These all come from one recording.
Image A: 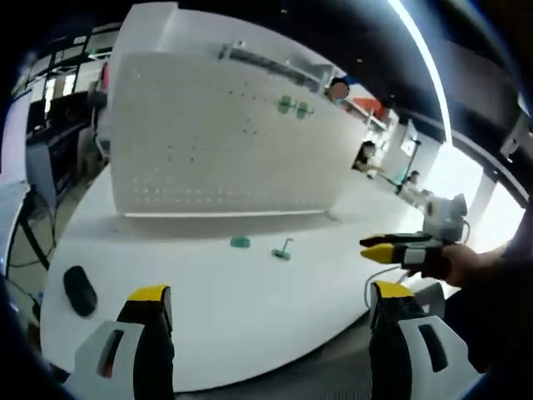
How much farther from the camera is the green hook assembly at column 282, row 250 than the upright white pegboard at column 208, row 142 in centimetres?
Measured from the camera, the green hook assembly at column 282, row 250 sits behind the upright white pegboard at column 208, row 142 by 7.0 centimetres.

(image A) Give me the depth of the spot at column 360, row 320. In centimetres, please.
Seen from the camera, the spot at column 360, row 320 lies at a depth of 27.6 centimetres.

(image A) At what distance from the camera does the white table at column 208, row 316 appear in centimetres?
Along the camera's viewing axis, the white table at column 208, row 316 is 22.6 centimetres out.

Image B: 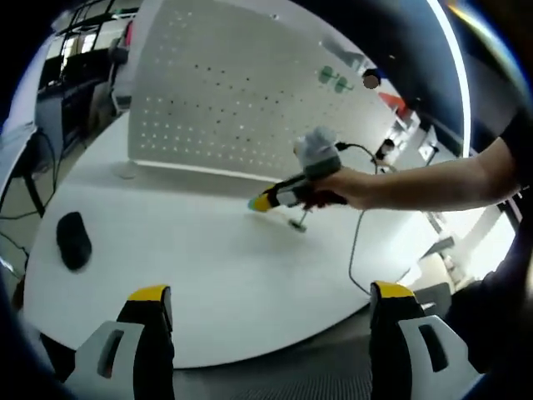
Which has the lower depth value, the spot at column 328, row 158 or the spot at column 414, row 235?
Of the two, the spot at column 328, row 158 and the spot at column 414, row 235, the one nearest the camera is the spot at column 328, row 158.

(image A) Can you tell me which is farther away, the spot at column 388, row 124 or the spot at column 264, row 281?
Of the spot at column 388, row 124 and the spot at column 264, row 281, the more distant from the viewpoint is the spot at column 388, row 124.

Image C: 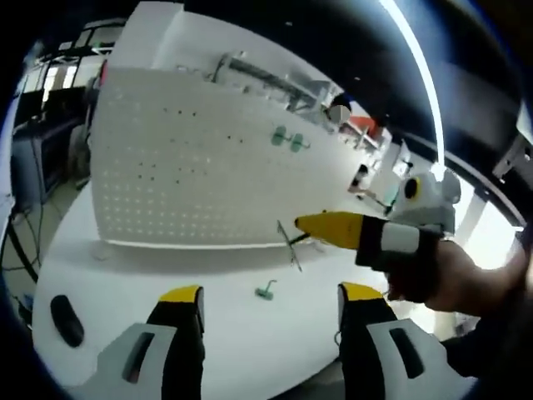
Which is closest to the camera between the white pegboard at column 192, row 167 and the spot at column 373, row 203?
The white pegboard at column 192, row 167 and the spot at column 373, row 203 differ in depth, and the closer of them is the white pegboard at column 192, row 167.

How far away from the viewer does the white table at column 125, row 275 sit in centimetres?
The white table at column 125, row 275 has a depth from the camera of 25.0 centimetres.

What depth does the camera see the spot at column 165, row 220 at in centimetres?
The spot at column 165, row 220 sits 33.2 centimetres from the camera.

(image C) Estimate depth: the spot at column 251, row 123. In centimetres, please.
The distance between the camera and the spot at column 251, row 123 comes out to 30.9 centimetres.

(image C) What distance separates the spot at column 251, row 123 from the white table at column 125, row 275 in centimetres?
The vector from the spot at column 251, row 123 to the white table at column 125, row 275 has a length of 40.0 centimetres.

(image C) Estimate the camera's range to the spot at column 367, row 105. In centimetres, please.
The image puts the spot at column 367, row 105 at a depth of 316.7 centimetres.

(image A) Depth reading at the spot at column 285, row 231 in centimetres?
The spot at column 285, row 231 has a depth from the camera of 48.9 centimetres.

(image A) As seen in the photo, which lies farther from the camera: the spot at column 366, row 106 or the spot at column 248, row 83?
Of the spot at column 366, row 106 and the spot at column 248, row 83, the more distant from the viewpoint is the spot at column 366, row 106.

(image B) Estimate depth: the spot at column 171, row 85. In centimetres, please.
The spot at column 171, row 85 is at a depth of 23.0 centimetres.

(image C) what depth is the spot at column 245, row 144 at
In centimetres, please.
The spot at column 245, row 144 appears at a camera distance of 32.9 centimetres.

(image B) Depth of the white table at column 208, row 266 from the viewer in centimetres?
From the lens, the white table at column 208, row 266 is about 23.8 centimetres away.

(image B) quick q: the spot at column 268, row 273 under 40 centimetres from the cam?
yes

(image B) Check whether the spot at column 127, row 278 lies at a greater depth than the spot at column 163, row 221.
no

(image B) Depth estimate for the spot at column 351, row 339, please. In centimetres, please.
Measured from the camera, the spot at column 351, row 339 is 21.8 centimetres away.

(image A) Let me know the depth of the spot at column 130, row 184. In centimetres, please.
Measured from the camera, the spot at column 130, row 184 is 29.9 centimetres away.

